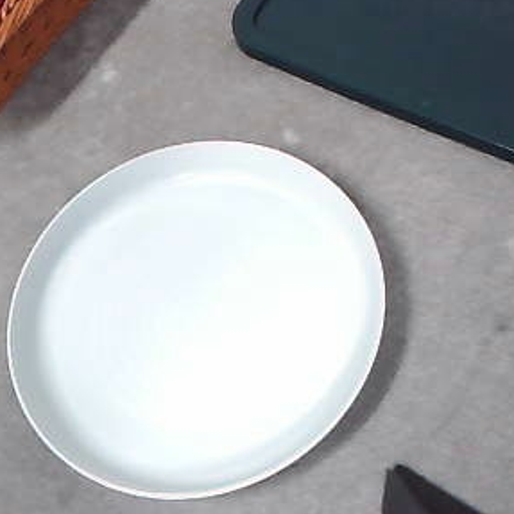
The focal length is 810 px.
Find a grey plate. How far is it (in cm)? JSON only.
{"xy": [199, 314], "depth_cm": 39.9}
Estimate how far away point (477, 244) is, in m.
0.38
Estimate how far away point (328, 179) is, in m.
0.39
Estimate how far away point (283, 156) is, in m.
0.40
